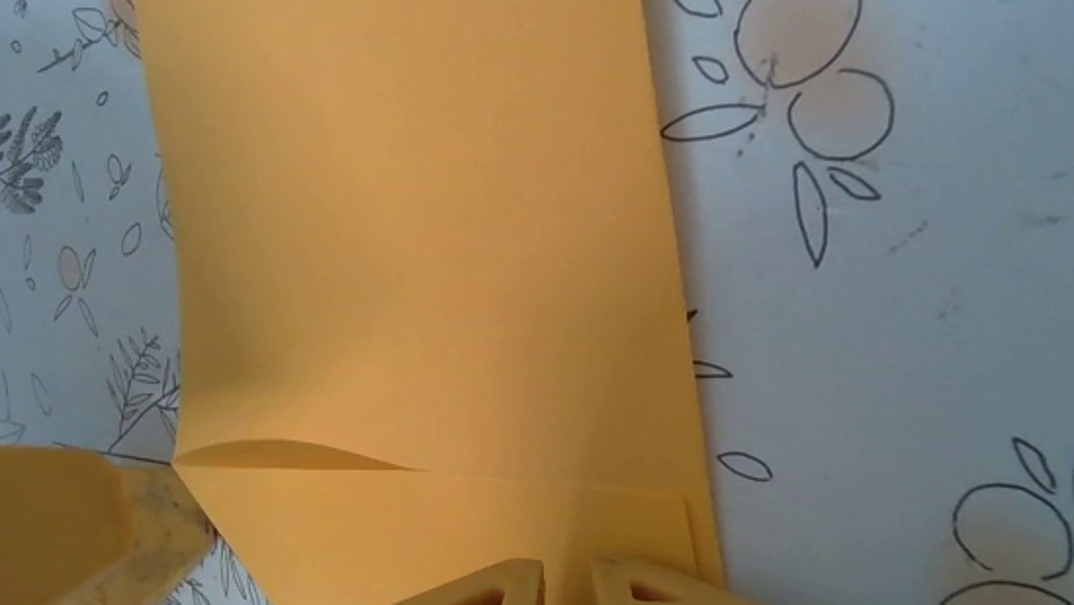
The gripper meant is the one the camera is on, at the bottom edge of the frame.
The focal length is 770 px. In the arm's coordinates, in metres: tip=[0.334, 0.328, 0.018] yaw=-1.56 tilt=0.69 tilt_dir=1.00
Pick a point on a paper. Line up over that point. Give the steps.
Paper: pixel (441, 318)
Going straight down, the gripper lands at: (577, 590)
Gap right in the picture ≈ -0.021 m
Gap up in the picture ≈ 0.032 m
Picture right, in the arm's axes = (cos(yaw), sin(yaw)) = (cos(-1.56), sin(-1.56)) = (0.011, -1.000)
Picture up, in the arm's axes = (-sin(yaw), cos(yaw)) = (1.000, 0.011)
Move = gap right · picture right + gap up · picture up = -0.021 · (0.011, -1.000) + 0.032 · (1.000, 0.011) = (0.032, 0.021) m
Target = tip + move = (0.334, 0.328) + (0.032, 0.021) = (0.366, 0.349) m
Length of the move = √(0.032² + 0.021²) = 0.038 m
Lined up to begin with (within 0.02 m)? 0.038 ≥ 0.02, so no
